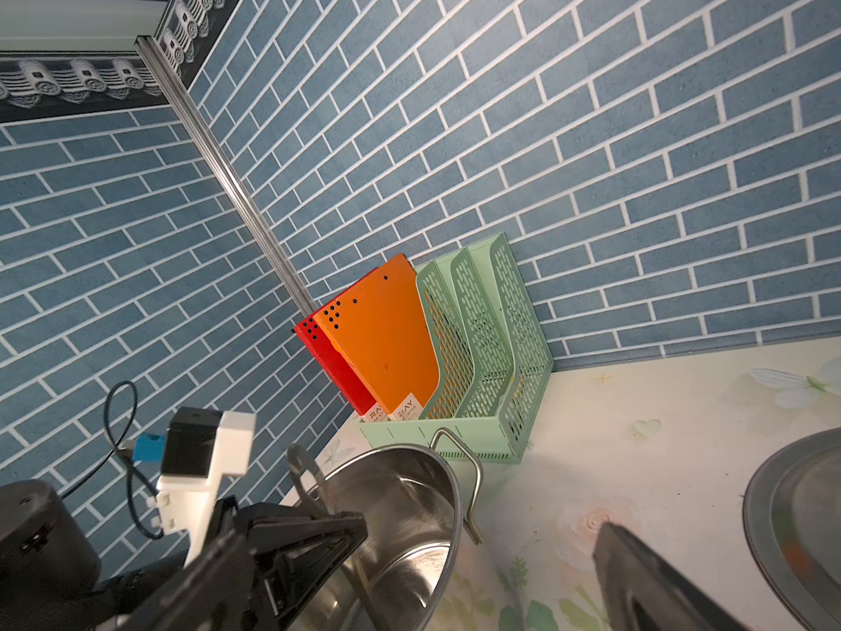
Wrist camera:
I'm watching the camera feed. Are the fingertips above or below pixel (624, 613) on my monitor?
above
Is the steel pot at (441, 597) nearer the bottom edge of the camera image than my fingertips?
yes
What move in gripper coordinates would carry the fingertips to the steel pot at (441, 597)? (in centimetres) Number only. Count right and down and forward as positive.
(2.1, 21.0, 10.7)
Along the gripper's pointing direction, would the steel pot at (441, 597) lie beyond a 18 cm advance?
no
